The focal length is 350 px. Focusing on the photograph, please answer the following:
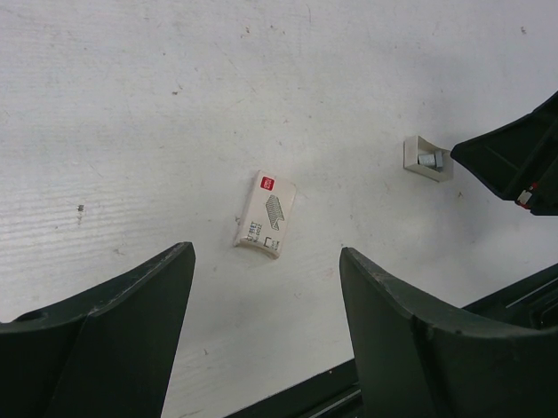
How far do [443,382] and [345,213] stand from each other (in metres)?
0.232

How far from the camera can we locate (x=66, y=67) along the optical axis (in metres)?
0.208

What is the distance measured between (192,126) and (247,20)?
0.347 ft

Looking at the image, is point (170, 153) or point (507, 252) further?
point (507, 252)

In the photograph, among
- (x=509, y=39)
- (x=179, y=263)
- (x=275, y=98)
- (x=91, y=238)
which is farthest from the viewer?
(x=509, y=39)

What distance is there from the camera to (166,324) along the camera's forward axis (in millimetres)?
116

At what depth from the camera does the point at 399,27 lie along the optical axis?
364 mm

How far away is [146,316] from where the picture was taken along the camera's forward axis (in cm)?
9.9

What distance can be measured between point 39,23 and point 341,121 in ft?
0.727

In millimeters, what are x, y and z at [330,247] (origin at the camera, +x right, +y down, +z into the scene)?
(40, 30, 273)

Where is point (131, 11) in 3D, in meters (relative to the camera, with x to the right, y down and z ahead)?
(-0.099, -0.133, 0.234)

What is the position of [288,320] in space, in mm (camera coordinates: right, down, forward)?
(7, 79, 245)

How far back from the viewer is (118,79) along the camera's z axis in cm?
22.2

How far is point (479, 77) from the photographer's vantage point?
1.370 ft

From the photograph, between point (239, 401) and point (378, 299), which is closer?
point (378, 299)

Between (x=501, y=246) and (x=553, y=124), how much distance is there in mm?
185

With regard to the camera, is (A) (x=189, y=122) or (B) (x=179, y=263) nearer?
(B) (x=179, y=263)

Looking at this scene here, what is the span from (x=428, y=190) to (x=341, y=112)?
0.117 m

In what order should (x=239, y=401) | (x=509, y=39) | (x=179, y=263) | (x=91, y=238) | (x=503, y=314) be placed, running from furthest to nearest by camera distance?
(x=509, y=39) > (x=503, y=314) > (x=239, y=401) > (x=91, y=238) > (x=179, y=263)

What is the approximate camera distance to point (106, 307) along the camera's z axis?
81 millimetres

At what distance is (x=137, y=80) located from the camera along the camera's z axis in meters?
0.227

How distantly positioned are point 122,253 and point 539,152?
282 mm

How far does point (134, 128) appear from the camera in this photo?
0.221 m
